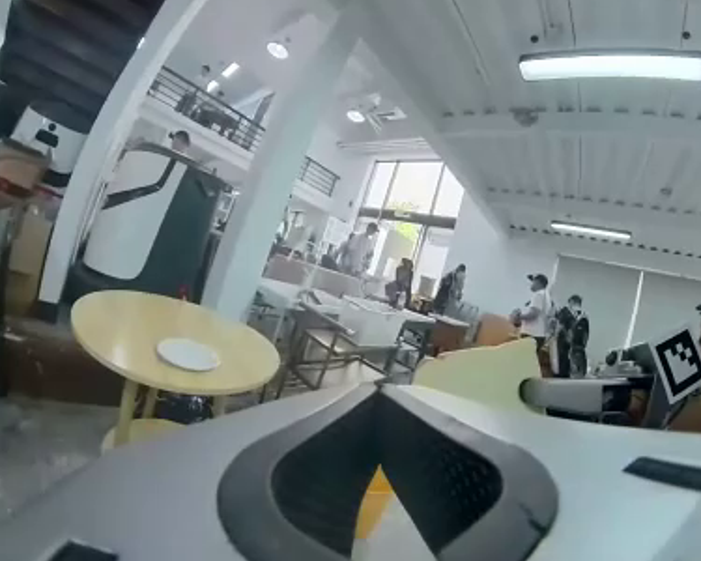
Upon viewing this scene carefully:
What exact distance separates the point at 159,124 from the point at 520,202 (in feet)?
23.110

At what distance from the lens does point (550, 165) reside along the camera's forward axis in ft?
8.629

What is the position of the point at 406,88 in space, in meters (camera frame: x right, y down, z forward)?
(0.453, -1.624, 2.030)

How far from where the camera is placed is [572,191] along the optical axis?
2943 mm

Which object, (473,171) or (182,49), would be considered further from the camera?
(182,49)

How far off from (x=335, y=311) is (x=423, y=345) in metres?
1.733

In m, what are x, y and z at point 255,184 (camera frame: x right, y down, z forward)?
(-0.525, -0.509, 1.446)

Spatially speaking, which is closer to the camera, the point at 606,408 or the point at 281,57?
the point at 606,408

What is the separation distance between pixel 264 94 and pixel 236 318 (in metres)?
7.923

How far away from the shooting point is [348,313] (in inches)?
61.80

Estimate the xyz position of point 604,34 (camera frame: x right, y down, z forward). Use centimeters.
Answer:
(154.6, -147.4, 92.2)

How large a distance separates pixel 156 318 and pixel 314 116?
1367 millimetres

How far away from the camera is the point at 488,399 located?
0.242m

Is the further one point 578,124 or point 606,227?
point 606,227

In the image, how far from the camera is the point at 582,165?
2.350 metres

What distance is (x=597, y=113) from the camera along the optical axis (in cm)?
156.6

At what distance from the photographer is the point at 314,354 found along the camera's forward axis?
1.590 meters

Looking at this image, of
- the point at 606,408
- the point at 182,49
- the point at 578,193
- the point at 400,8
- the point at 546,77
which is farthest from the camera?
the point at 182,49

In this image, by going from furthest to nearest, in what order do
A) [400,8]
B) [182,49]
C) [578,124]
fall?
[182,49] > [578,124] > [400,8]

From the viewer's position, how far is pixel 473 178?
11.187 ft

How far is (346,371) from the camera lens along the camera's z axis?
66.97 inches

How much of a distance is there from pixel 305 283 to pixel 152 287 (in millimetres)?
971

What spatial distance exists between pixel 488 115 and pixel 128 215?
2.968 m
